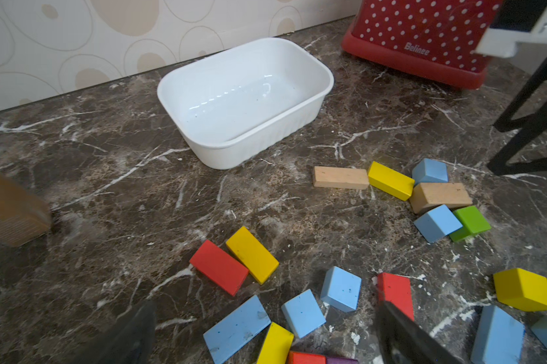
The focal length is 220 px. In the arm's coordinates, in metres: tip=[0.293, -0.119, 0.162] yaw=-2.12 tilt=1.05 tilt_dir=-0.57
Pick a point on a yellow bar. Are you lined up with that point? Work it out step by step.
Yellow bar: at (273, 355)
Where the gripper would land if lowered vertically: (261, 328)
Gap right in the image ~ 0.012 m
Gap up in the image ~ -0.020 m
Image right, in the arm's axes = (cos(yaw), sin(yaw)) = (cos(-2.12), sin(-2.12)) = (-0.522, -0.853)
Image up, in the arm's axes = (-sin(yaw), cos(yaw)) = (0.853, -0.522)
Move = gap right * image right + gap up * image up = 0.012 * (-0.522, -0.853) + (-0.020) * (0.853, -0.522) = (-0.023, 0.000) m
Target = tip + move = (0.293, -0.119) + (-0.023, 0.000) = (0.270, -0.119) m
Distance to move = sqrt((-0.023)**2 + 0.000**2) = 0.023 m
Lined up (within 0.02 m)? 0.023 >= 0.02, so no
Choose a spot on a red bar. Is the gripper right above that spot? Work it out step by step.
Red bar: at (212, 260)
Where the gripper would land if lowered vertically: (261, 328)
Gap right in the image ~ -0.054 m
Gap up in the image ~ 0.060 m
Image right, in the arm's axes = (cos(yaw), sin(yaw)) = (cos(-2.12), sin(-2.12)) = (-0.522, -0.853)
Image up, in the arm's axes = (-sin(yaw), cos(yaw)) = (0.853, -0.522)
Move = gap right * image right + gap up * image up = -0.054 * (-0.522, -0.853) + 0.060 * (0.853, -0.522) = (0.079, 0.015) m
Target = tip + move = (0.293, -0.119) + (0.079, 0.015) = (0.372, -0.104) m
Distance to move = sqrt(0.079**2 + 0.015**2) = 0.080 m
Lined up (within 0.02 m)? 0.080 >= 0.02, so no
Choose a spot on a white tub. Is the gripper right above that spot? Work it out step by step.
White tub: at (238, 99)
Where the gripper would land if lowered vertically: (261, 328)
Gap right in the image ~ -0.044 m
Gap up in the image ~ 0.326 m
Image right, in the arm's axes = (cos(yaw), sin(yaw)) = (cos(-2.12), sin(-2.12)) = (-0.522, -0.853)
Image up, in the arm's axes = (-sin(yaw), cos(yaw)) = (0.853, -0.522)
Move = gap right * image right + gap up * image up = -0.044 * (-0.522, -0.853) + 0.326 * (0.853, -0.522) = (0.301, -0.133) m
Target = tip + move = (0.293, -0.119) + (0.301, -0.133) = (0.594, -0.252) m
Distance to move = sqrt(0.301**2 + (-0.133)**2) = 0.329 m
Lined up (within 0.02 m)? 0.329 >= 0.02, so no
